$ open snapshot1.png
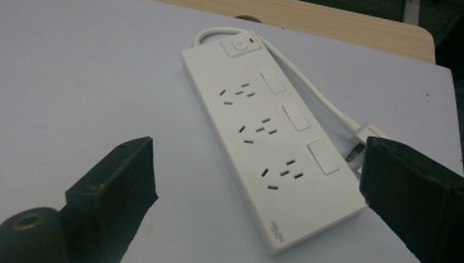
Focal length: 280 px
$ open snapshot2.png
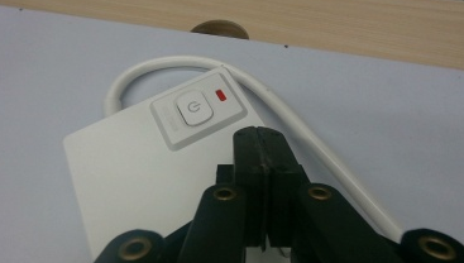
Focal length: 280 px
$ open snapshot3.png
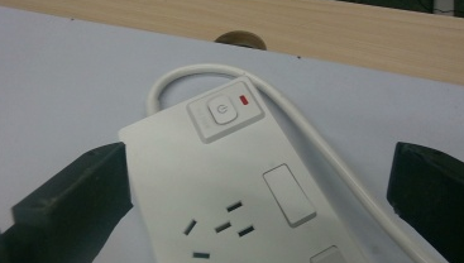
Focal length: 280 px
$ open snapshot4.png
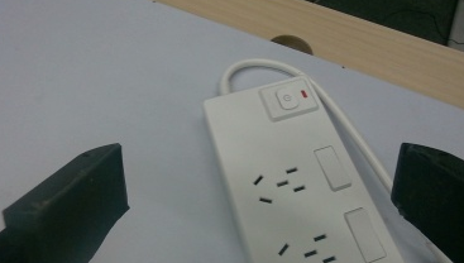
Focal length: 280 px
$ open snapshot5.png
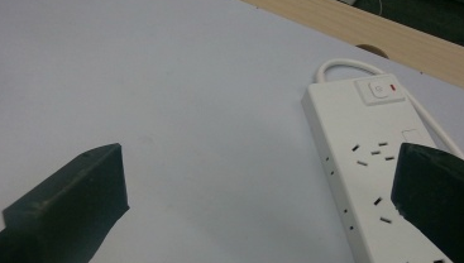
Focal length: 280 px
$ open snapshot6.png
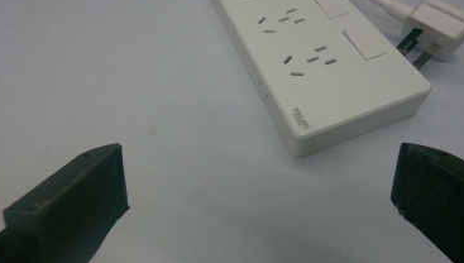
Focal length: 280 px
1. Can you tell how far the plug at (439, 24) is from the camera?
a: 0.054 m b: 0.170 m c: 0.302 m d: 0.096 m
b
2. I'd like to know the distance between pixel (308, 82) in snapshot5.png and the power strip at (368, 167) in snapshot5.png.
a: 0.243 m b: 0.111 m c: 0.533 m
b
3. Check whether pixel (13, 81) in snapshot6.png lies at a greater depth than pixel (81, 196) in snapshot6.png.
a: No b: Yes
b
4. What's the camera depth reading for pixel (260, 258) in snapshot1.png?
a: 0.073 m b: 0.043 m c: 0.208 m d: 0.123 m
c
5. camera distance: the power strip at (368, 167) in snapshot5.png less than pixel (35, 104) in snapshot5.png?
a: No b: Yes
b
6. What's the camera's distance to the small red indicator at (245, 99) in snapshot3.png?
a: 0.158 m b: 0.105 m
a
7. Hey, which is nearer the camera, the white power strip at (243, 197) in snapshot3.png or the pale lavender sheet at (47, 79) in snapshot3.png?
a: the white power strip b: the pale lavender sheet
a
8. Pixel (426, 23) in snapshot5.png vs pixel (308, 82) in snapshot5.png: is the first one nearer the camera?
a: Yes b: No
b
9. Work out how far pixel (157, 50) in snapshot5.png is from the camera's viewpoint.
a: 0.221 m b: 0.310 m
b
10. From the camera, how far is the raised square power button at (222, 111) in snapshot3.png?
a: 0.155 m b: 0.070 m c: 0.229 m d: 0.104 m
a
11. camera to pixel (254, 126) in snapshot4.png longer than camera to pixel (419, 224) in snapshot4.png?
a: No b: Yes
b
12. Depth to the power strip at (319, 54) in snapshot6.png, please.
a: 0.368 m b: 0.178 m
b
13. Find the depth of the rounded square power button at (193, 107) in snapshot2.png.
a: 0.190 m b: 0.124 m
b
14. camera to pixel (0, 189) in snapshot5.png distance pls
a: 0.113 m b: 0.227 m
b
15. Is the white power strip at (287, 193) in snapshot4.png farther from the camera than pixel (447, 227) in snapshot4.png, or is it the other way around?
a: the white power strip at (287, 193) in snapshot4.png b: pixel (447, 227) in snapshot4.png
a
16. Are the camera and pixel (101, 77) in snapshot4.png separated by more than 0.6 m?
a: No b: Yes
a
